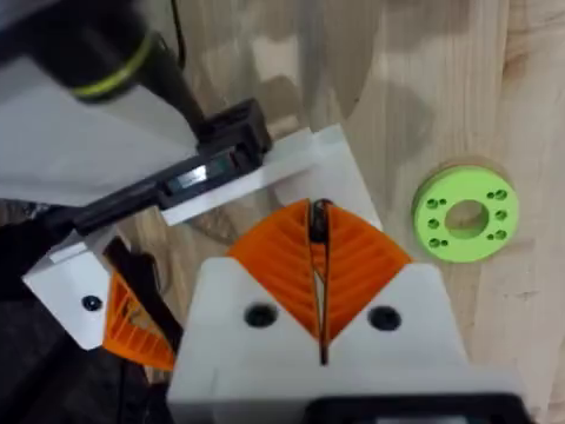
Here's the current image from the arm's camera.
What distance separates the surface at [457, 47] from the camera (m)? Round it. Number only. 0.32
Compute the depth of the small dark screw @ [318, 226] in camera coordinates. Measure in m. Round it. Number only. 0.17
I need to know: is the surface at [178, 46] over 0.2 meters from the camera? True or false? true
